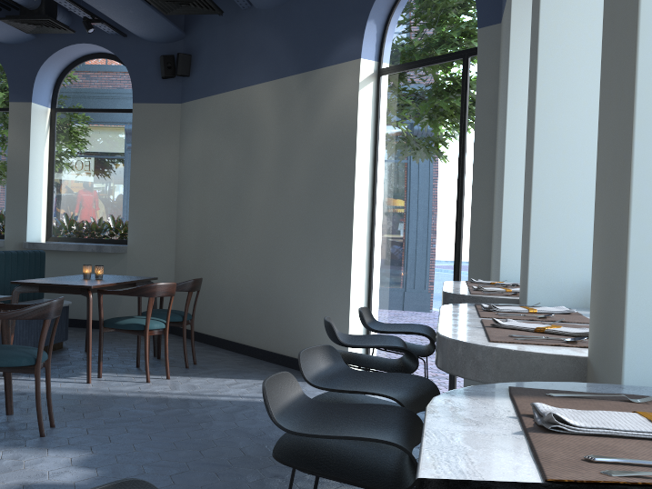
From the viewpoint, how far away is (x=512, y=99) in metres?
4.47

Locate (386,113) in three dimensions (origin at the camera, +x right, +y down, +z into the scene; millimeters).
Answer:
(500, -1082, 6667)

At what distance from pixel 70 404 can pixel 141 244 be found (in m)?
4.12

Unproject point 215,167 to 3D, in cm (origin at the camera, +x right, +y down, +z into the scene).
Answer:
(-119, -82, 859)

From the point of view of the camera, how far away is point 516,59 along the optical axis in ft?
14.7

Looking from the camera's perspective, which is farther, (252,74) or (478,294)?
(252,74)

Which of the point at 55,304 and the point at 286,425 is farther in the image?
the point at 55,304

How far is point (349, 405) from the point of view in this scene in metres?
2.20

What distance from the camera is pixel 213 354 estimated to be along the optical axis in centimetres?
788

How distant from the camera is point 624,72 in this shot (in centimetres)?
139

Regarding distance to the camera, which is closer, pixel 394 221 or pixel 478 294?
pixel 478 294

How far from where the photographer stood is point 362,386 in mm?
2597

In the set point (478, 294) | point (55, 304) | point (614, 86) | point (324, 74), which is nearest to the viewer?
point (614, 86)

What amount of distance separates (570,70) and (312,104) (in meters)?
4.44

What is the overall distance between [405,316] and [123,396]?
225cm

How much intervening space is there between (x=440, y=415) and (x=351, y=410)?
118 cm

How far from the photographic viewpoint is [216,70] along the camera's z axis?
28.3ft

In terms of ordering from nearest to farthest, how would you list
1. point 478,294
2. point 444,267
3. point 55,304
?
point 478,294 → point 55,304 → point 444,267

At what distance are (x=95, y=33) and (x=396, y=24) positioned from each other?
442 centimetres

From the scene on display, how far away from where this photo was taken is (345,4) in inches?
268

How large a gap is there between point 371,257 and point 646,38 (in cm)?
547

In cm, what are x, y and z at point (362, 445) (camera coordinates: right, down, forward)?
(9, 52, 210)

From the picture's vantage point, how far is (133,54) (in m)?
9.38
